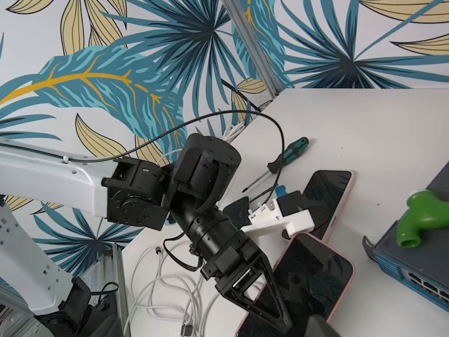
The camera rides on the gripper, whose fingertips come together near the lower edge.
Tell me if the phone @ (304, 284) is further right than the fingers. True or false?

True.

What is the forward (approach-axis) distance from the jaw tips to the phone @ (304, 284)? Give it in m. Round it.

0.15 m.

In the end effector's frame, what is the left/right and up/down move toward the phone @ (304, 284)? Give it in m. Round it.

0.11 m right; 0.14 m down.

